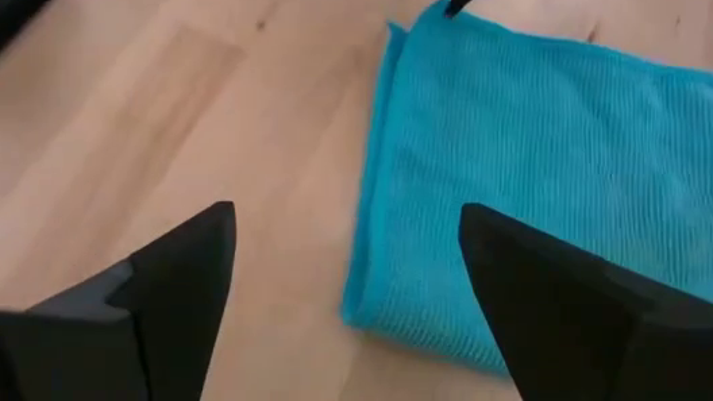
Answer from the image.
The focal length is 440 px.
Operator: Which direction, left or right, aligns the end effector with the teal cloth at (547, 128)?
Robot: Right
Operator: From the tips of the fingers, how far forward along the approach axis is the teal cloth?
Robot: 85mm
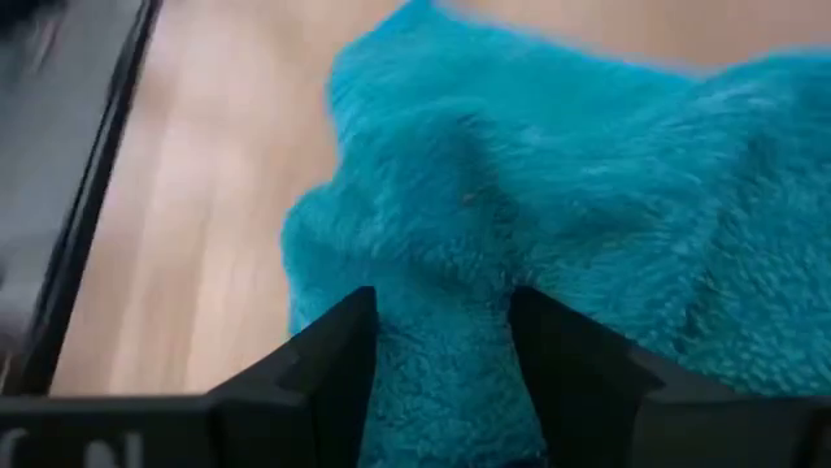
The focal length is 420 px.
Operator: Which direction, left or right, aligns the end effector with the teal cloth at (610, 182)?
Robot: Right
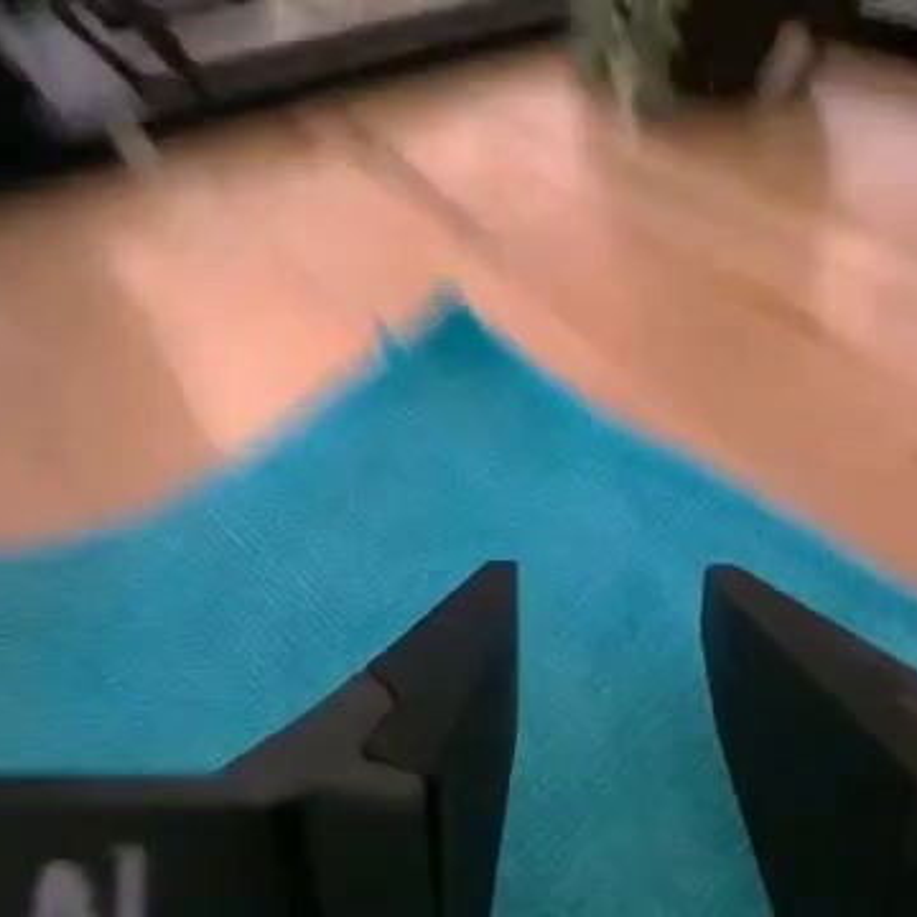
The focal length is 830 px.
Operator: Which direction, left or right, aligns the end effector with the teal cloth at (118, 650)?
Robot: Left
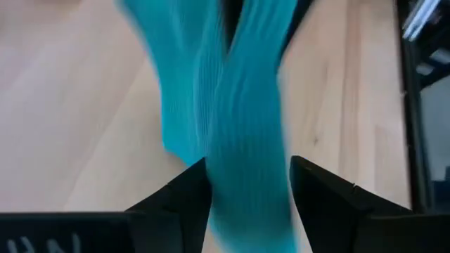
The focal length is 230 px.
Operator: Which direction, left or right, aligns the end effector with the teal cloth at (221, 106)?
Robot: Left
